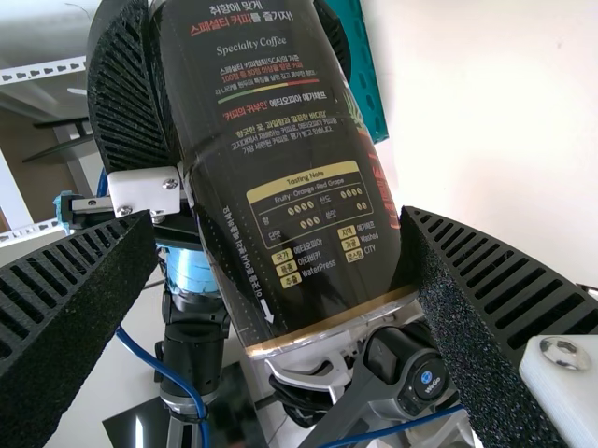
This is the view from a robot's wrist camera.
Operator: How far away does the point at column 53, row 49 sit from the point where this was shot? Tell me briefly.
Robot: I'd estimate 97.3 cm.
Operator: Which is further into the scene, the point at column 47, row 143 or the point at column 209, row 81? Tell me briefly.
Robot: The point at column 47, row 143, by depth.
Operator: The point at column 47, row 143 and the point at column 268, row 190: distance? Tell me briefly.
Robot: Roughly 143.8 cm.
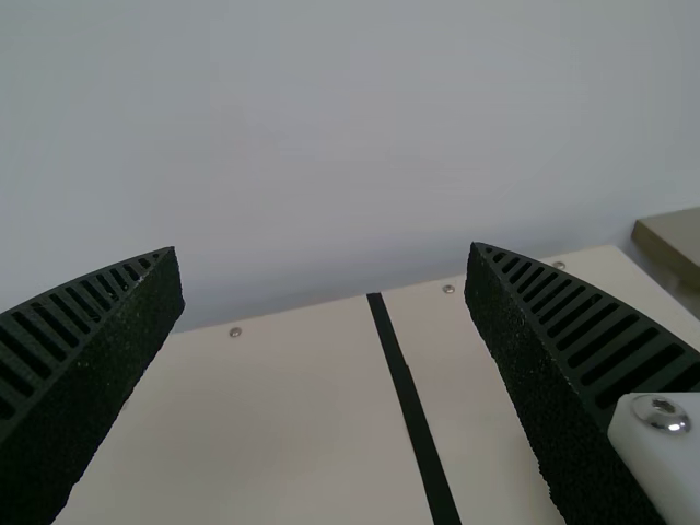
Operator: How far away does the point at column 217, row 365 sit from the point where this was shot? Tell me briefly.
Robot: I'd estimate 46.5 cm.
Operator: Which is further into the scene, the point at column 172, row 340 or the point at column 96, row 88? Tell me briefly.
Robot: The point at column 172, row 340, by depth.
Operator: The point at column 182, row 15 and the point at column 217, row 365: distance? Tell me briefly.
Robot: Roughly 34.3 cm.
